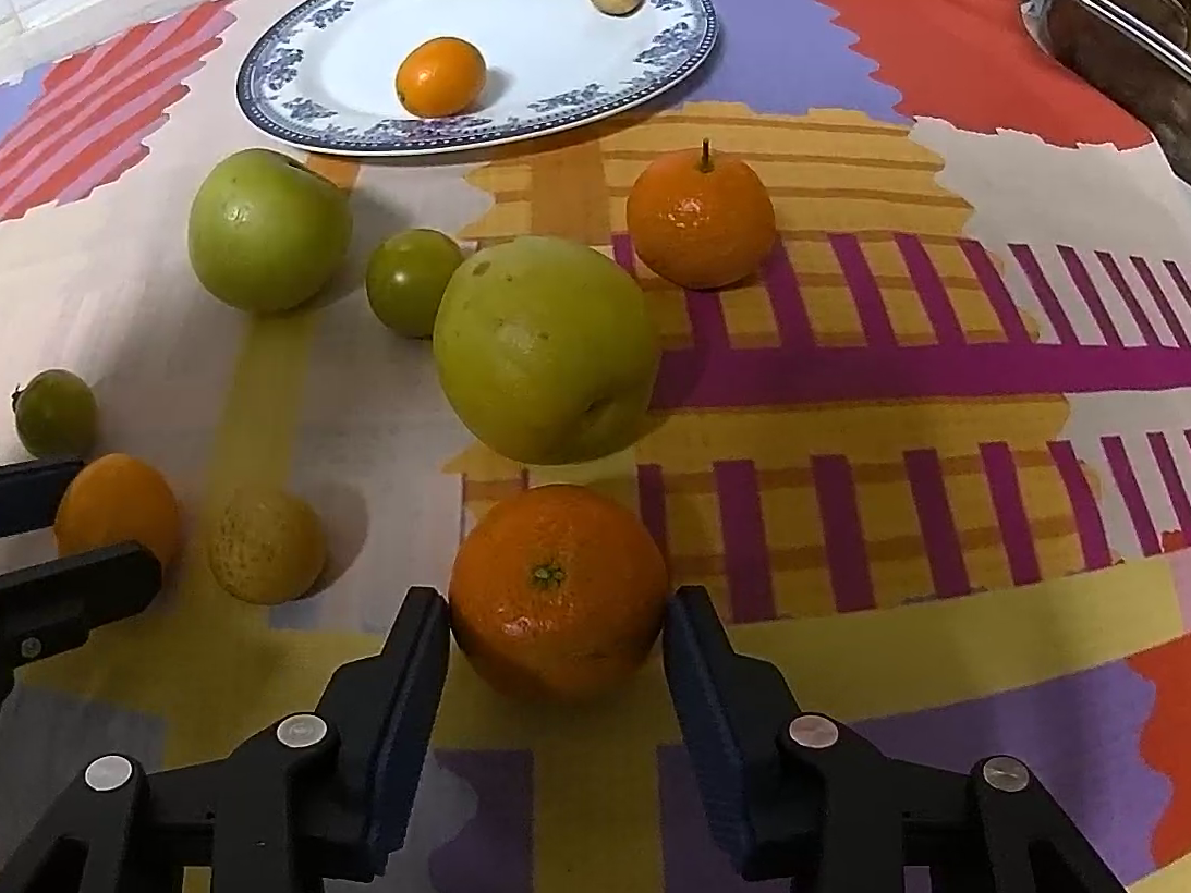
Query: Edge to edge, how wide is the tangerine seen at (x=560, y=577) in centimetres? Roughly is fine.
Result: 4
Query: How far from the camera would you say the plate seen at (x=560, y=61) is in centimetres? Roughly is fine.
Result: 25
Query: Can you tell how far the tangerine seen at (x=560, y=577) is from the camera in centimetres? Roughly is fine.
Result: 11
